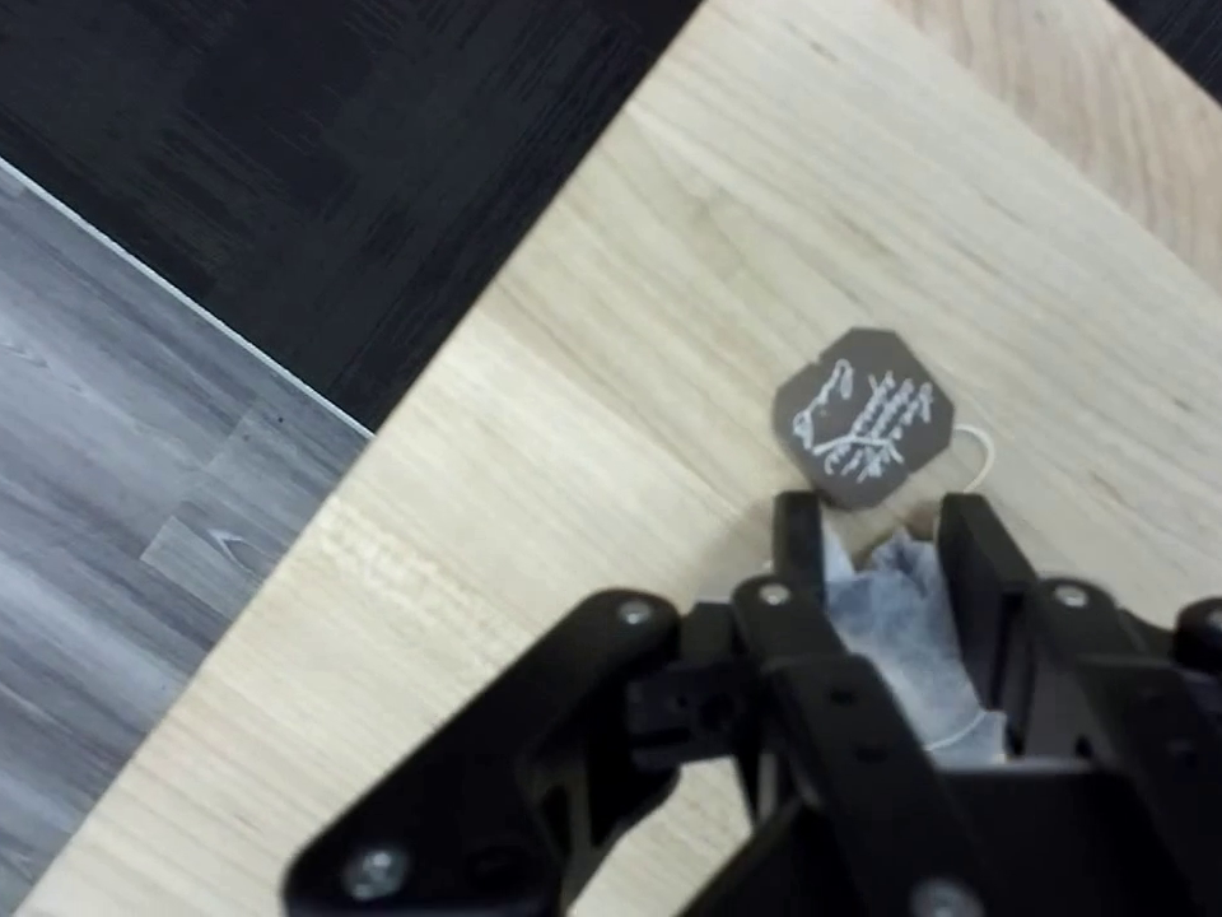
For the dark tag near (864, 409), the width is 3 cm.
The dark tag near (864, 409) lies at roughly 17 cm from the camera.
